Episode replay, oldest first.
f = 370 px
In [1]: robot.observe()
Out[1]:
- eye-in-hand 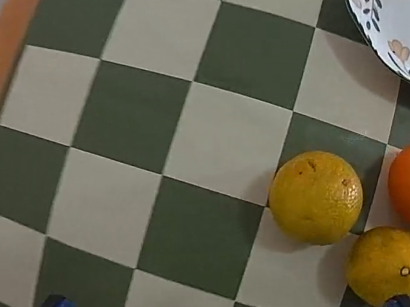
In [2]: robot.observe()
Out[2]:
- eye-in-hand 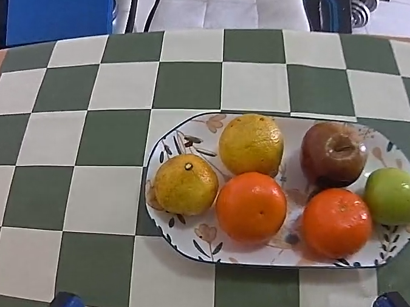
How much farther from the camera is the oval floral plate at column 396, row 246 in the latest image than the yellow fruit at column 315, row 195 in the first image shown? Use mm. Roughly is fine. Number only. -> 112
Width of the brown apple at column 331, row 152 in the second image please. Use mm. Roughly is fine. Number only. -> 63
